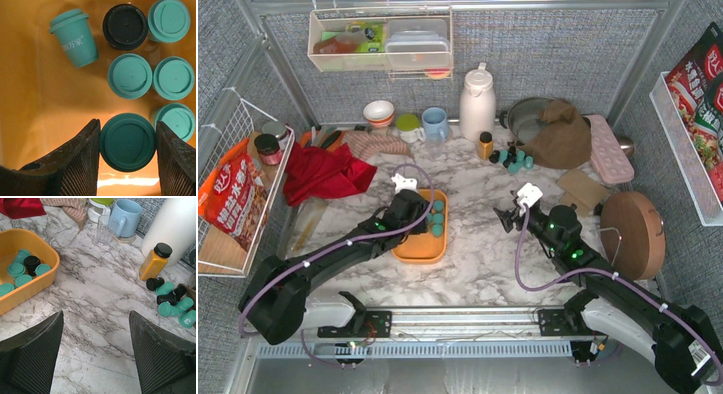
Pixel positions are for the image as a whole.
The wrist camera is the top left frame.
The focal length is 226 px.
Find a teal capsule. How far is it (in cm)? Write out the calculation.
Location: (127, 144)
Endpoints: (127, 112), (127, 172)
Apparent size = 172 - 112 = 60 px
True size ≈ 3.7 cm
Depth = focal length × true size / apparent size = 226 × 3.7 / 60 = 13.9 cm
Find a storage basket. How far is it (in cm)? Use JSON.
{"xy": [12, 80], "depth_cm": 16.6}
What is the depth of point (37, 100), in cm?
20.2
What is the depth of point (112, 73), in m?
0.174
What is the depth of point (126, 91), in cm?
17.5
